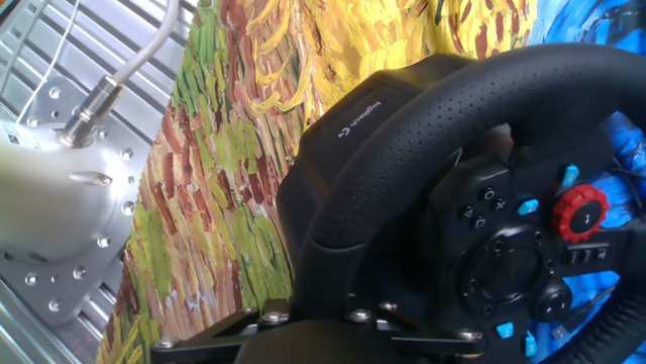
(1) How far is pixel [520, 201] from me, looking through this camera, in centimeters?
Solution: Approximately 24.2 cm.
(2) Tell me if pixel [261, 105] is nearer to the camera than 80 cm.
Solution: Yes.
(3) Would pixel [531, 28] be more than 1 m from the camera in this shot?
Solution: No.
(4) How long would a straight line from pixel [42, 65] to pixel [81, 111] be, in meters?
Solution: Approximately 0.143 m.
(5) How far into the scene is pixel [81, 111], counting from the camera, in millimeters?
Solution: Approximately 480 mm.
